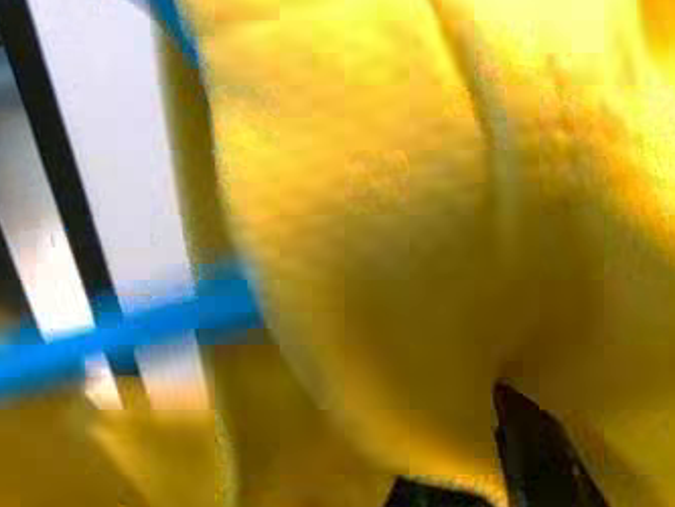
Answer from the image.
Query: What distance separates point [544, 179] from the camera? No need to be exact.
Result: Close to 3 inches.
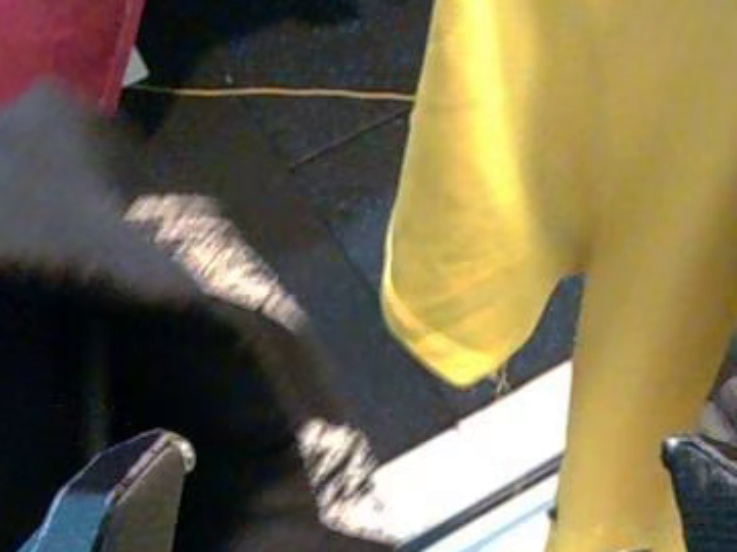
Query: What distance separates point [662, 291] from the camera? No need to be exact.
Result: Close to 13 inches.
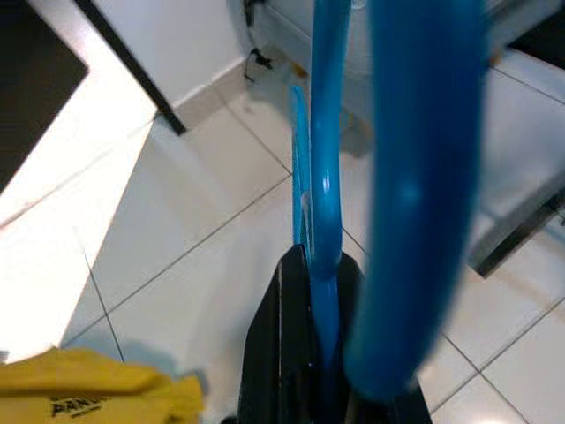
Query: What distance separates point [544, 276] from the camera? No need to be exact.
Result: Close to 26 inches.
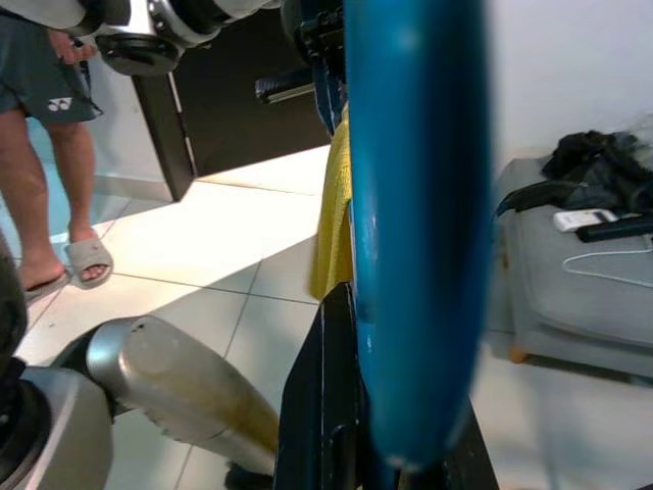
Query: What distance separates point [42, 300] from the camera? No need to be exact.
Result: Close to 44 inches.
